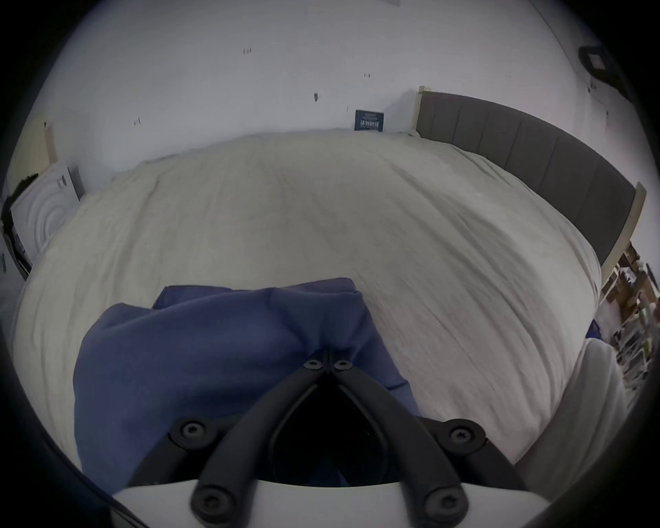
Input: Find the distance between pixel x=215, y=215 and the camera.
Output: 8.8 in
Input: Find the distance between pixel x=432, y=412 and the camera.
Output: 3.6 in
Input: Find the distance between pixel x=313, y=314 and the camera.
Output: 4.8 in
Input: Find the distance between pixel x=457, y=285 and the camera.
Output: 6.6 in
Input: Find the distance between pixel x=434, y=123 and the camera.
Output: 29.3 in
